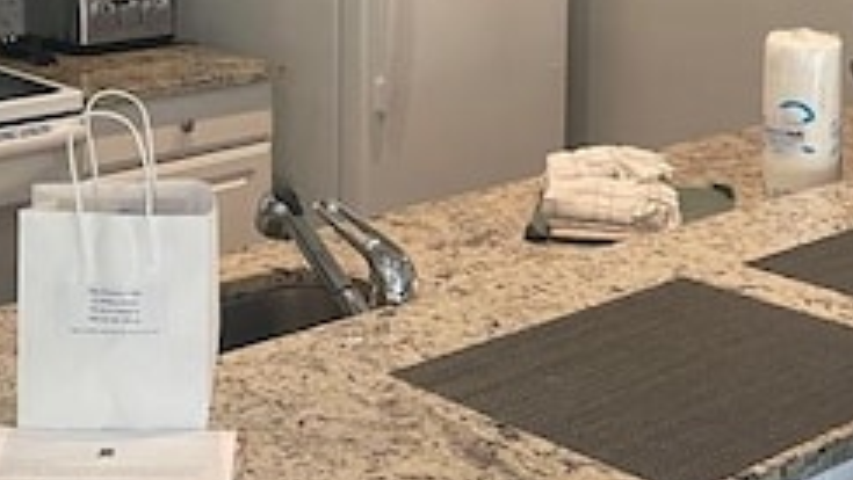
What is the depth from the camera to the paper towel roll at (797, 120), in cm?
241.0
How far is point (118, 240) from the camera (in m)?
1.396
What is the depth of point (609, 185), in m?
2.234
